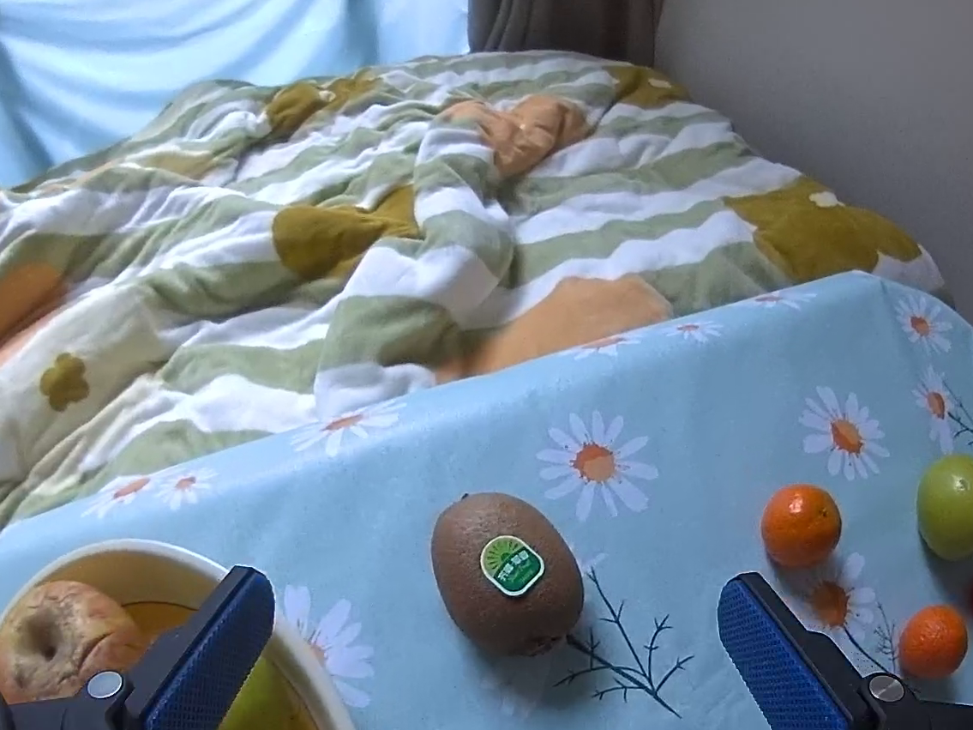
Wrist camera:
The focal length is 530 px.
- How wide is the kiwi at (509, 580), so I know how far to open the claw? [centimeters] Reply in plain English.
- In reality, the kiwi at (509, 580) is 5 centimeters wide.
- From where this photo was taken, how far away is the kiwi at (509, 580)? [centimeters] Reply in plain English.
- The distance between the lens and the kiwi at (509, 580) is 17 centimeters.
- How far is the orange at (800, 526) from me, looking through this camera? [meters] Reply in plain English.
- The estimated depth of the orange at (800, 526) from the camera is 0.19 meters.
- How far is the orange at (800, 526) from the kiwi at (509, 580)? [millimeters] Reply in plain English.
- The segment joining the orange at (800, 526) and the kiwi at (509, 580) has a length of 120 millimeters.
